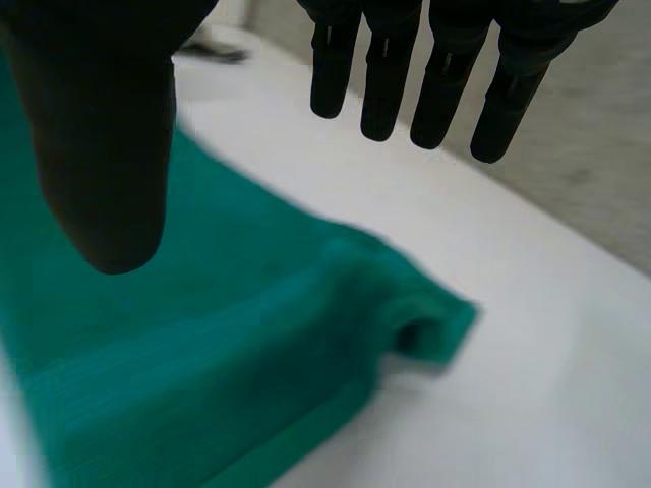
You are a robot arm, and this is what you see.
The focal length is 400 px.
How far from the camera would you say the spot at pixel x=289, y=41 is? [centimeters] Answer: Depth: 85.2 cm.
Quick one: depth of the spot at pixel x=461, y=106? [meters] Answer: It's 0.669 m away.
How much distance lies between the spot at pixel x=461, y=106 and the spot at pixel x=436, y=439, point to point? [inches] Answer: Estimated: 22.2 in.
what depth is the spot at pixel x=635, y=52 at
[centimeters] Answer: Close to 51.5 cm.
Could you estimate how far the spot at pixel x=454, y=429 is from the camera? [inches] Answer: The spot at pixel x=454, y=429 sits about 10.8 in away.
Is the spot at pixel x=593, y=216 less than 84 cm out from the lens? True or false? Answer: True.
